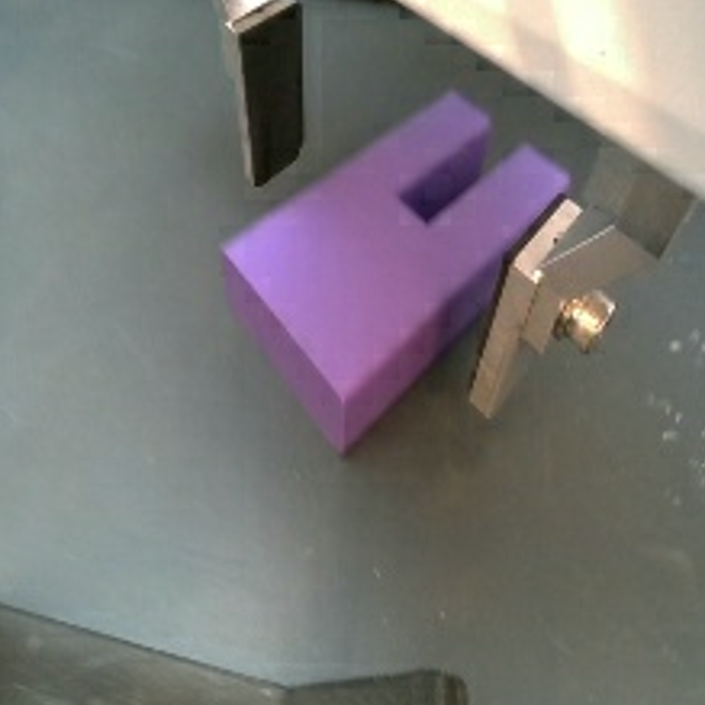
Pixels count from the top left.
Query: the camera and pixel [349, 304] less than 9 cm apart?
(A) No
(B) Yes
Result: A
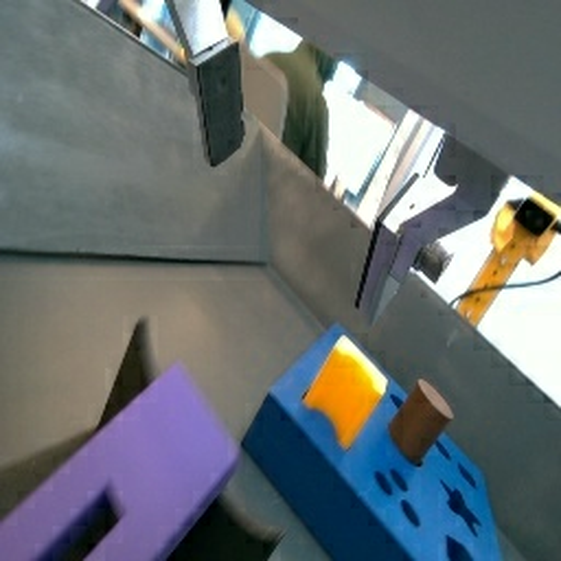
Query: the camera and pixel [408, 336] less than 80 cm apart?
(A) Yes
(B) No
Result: A
